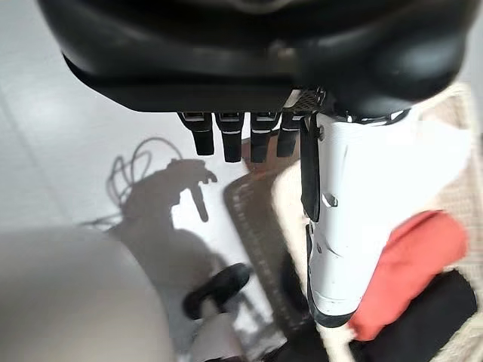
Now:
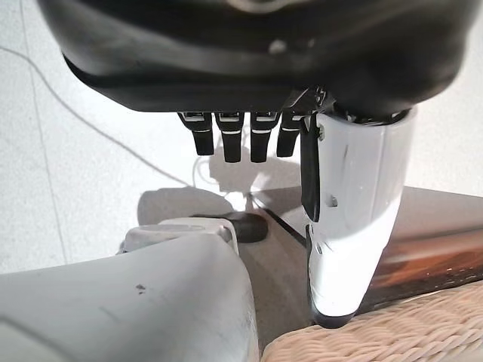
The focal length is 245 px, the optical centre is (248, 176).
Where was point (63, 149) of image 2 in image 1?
[41, 140]
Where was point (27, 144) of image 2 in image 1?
[1, 142]
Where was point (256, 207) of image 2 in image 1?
hidden
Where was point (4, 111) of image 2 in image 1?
out of view
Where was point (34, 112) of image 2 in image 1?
out of view
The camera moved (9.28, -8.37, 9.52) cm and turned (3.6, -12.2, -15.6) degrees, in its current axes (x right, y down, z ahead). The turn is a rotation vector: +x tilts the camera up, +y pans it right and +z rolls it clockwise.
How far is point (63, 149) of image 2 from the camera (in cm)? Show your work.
Match in image 1: (41, 140)
Lens distortion: small
With the camera's turn undone = (41, 140) rotated by (-3.6, 12.2, 15.6) degrees = (131, 119)
Shift in x = 131 − 63 = 68 px
Pixels from centre = 131 − 248 = -117 px
Depth = (focal length × move right − pixels from centre × move ahead) ÷ shift = (245 × 9.28 − (-117) × 9.52) ÷ 68 = (2273.6 − (-1113.84)) ÷ 68 = 3387.44 ÷ 68 = 49.8 cm
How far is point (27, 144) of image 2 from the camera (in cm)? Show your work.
Match in image 1: (1, 142)
Lens distortion: small
With the camera's turn undone = (1, 142) rotated by (-3.6, 12.2, 15.6) degrees = (103, 114)
Shift in x = 103 − 27 = 76 px
Pixels from centre = 103 − 248 = -145 px
Depth = (focal length × move right − pixels from centre × move ahead) ÷ shift = (245 × 9.28 − (-145) × 9.52) ÷ 76 = (2273.6 − (-1380.4)) ÷ 76 = 3654 ÷ 76 = 48.1 cm
